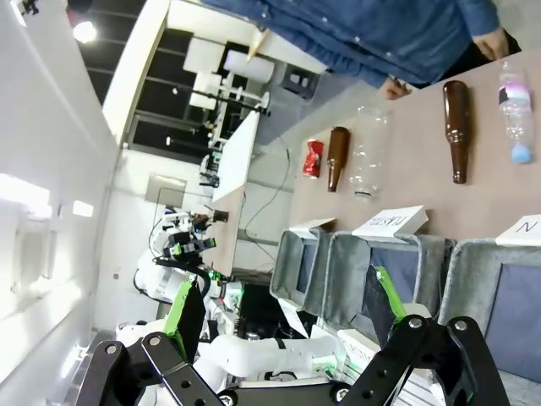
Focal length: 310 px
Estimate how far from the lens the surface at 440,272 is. 42.4 centimeters
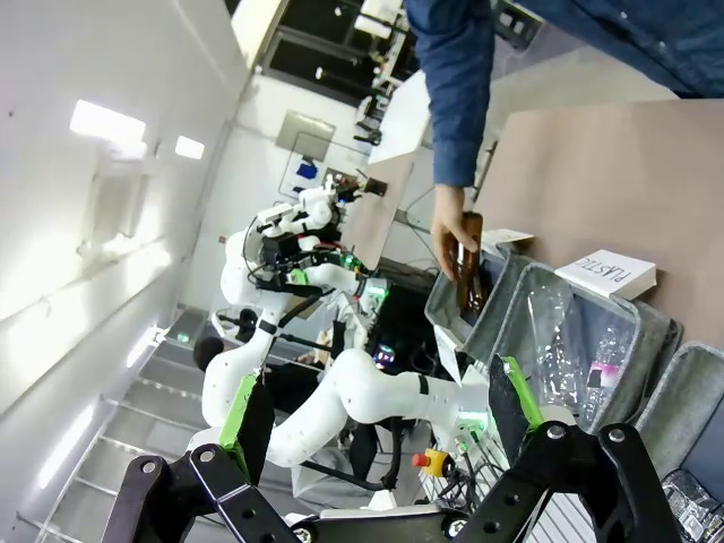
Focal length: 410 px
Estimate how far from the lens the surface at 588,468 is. 8.6 centimeters
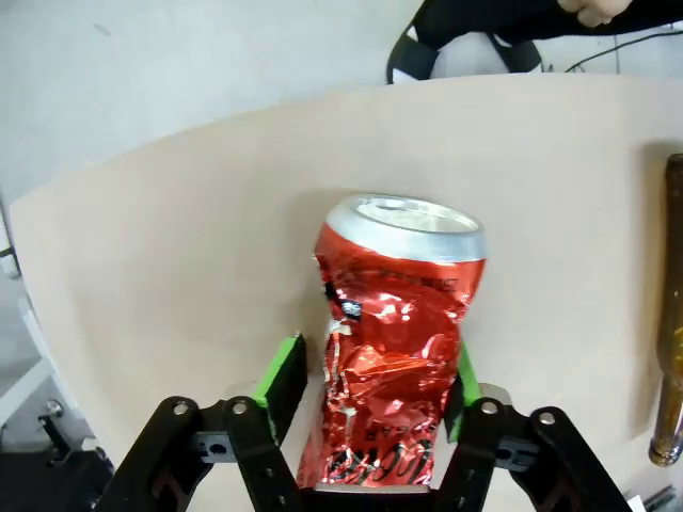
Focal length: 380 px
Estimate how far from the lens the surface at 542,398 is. 17.4 centimeters
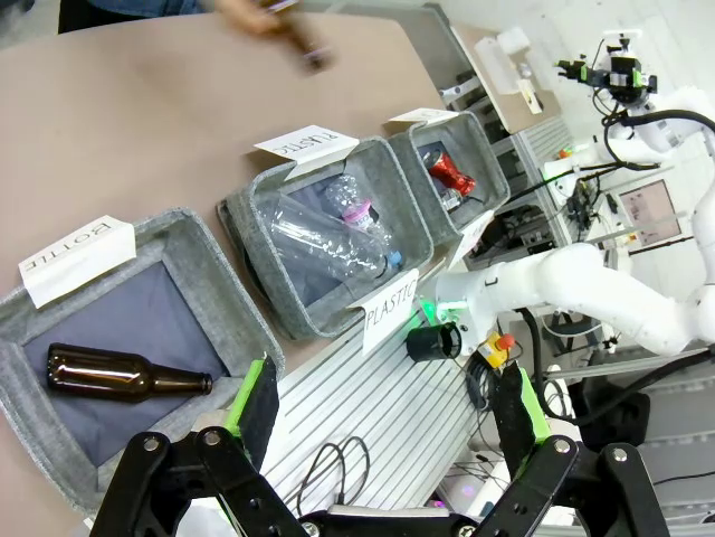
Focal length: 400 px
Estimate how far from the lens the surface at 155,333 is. 40.2 centimeters
